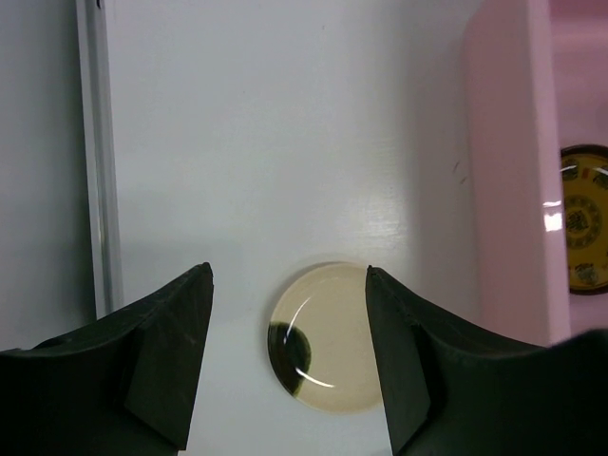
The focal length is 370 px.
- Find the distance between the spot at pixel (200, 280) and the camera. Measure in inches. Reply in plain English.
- I'd estimate 5.1 in.
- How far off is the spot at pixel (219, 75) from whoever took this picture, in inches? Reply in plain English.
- Close to 14.7 in.
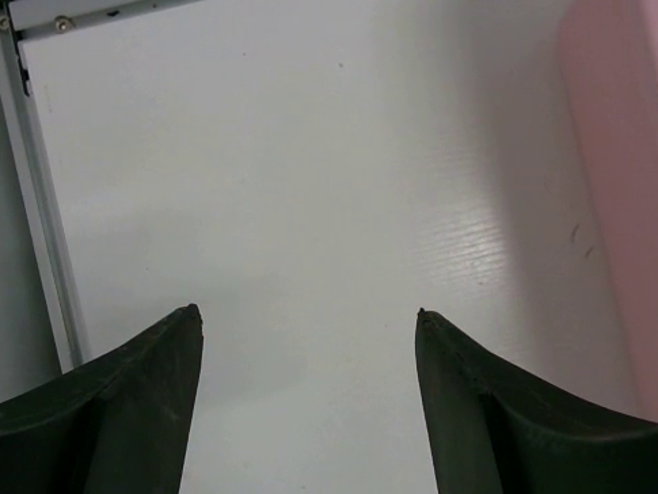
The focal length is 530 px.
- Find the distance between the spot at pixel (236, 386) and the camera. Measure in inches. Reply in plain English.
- I'd estimate 14.6 in.
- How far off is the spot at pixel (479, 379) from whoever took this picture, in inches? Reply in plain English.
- Close to 3.6 in.
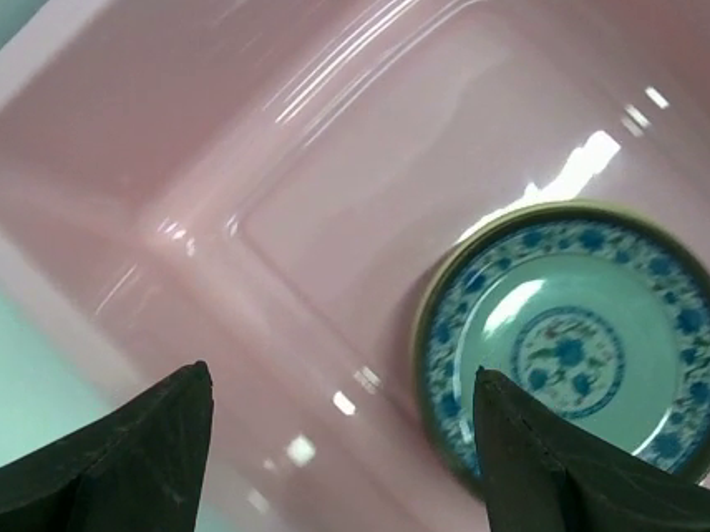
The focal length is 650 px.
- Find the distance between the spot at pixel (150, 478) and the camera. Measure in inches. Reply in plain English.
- I'd estimate 4.1 in.
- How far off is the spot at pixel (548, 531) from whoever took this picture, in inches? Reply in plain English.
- Close to 3.4 in.
